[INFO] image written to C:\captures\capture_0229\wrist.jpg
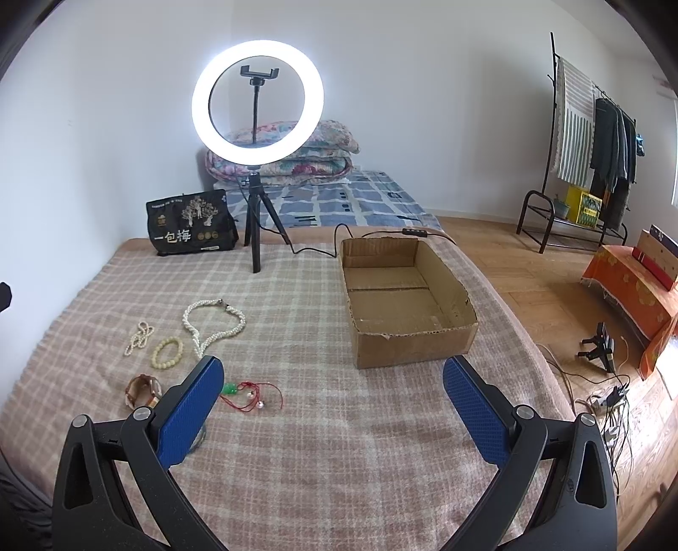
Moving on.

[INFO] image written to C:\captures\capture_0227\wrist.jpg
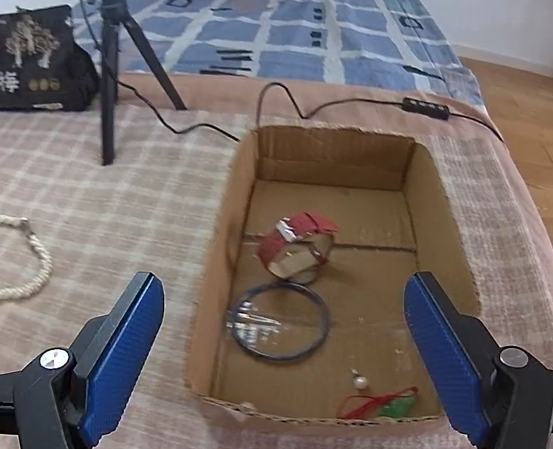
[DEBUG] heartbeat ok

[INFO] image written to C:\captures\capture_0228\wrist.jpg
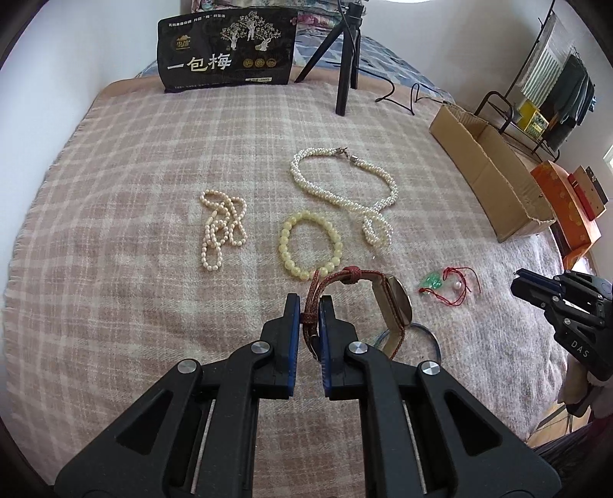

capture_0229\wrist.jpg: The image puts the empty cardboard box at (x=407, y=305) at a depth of 41.5 cm.
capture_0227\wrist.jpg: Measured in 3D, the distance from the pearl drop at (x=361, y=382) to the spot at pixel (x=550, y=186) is 98.8 cm.
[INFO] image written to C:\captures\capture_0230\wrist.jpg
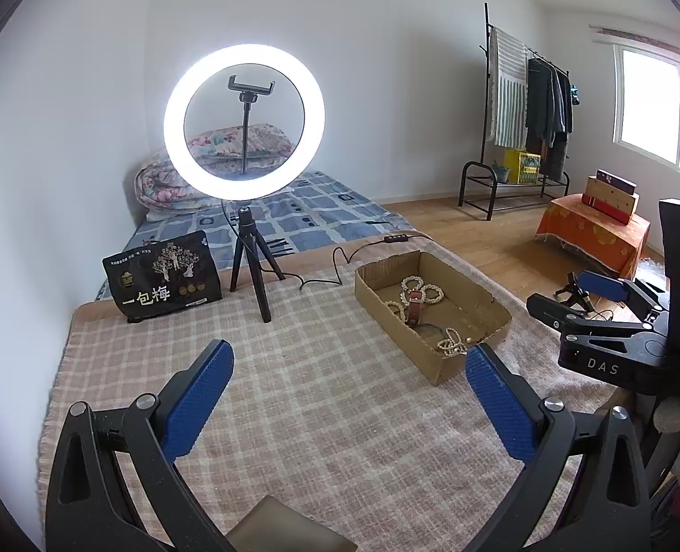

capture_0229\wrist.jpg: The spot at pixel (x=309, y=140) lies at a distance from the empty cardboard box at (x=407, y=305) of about 95.2 cm.
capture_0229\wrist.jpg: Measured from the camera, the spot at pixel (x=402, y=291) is 45.0 cm away.
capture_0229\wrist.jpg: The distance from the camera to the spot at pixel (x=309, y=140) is 104.8 cm.
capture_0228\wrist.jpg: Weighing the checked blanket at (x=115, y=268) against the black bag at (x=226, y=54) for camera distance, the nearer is the checked blanket.
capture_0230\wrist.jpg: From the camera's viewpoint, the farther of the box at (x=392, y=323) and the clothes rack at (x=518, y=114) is the clothes rack.
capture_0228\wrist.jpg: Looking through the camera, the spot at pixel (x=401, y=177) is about 27.2 cm away.
